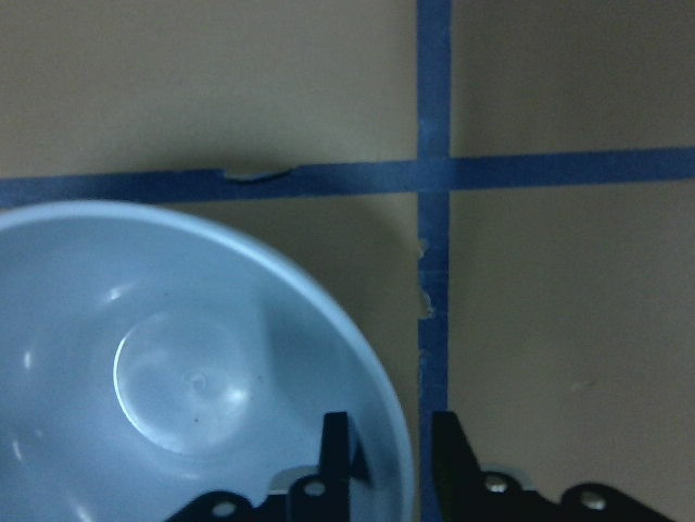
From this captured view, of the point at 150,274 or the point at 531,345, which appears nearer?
the point at 150,274

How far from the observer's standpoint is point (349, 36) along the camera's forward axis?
148mm

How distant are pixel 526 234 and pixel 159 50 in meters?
0.126

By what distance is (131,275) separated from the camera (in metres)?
0.148

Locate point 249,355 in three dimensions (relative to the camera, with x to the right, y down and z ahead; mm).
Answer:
(-33, 30, 164)

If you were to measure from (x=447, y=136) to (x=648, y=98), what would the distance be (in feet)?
0.201

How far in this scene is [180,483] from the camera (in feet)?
0.572

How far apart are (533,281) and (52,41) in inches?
6.51

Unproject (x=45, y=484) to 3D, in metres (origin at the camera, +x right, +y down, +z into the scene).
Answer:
(-0.096, 0.069, 0.157)

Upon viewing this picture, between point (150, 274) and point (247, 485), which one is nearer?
point (150, 274)

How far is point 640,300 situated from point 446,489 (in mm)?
94

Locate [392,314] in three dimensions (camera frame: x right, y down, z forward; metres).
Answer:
(0.014, 0.017, 0.168)

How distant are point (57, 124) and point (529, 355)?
0.554 ft

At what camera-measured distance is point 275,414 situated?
0.170 meters

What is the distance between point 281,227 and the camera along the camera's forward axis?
16.1 cm

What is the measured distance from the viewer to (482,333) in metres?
0.169

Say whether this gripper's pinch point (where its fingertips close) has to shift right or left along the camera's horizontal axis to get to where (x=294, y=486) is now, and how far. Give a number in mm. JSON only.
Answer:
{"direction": "left", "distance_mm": 25}

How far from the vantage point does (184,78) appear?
15.1cm

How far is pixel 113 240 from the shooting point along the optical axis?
128 mm

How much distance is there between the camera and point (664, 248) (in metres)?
0.163

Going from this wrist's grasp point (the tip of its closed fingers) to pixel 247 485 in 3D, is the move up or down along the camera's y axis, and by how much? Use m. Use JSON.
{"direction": "down", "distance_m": 0.019}

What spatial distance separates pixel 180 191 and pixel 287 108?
4.3cm

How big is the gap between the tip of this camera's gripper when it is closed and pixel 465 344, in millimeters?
41

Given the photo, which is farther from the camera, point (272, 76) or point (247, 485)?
point (247, 485)

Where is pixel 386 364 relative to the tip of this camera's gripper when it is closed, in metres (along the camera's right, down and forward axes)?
(0.000, -0.023, 0.012)
